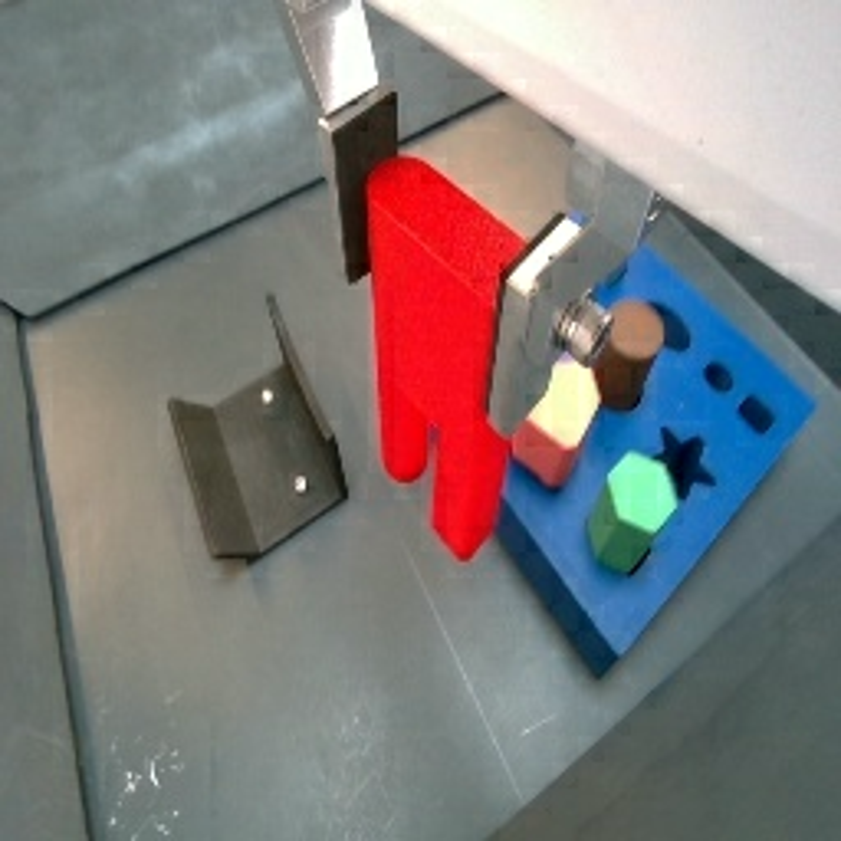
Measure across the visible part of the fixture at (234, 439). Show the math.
Real size ≈ 10.7 cm
Endpoints: (184, 461), (310, 406)
Size in pixels = √((310 - 184)² + (461 - 406)²) = 137 px
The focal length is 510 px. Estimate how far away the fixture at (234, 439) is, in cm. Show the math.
Distance from the camera = focal length · real size / size in pixels = 510 · 10.7 / 137 = 39.8 cm
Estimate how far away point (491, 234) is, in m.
0.128
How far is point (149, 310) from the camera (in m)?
0.512
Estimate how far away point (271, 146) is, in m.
0.557
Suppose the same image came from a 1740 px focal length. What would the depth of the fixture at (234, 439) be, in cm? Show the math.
Distance from the camera = focal length · real size / size in pixels = 1740 · 10.7 / 137 = 135.9 cm
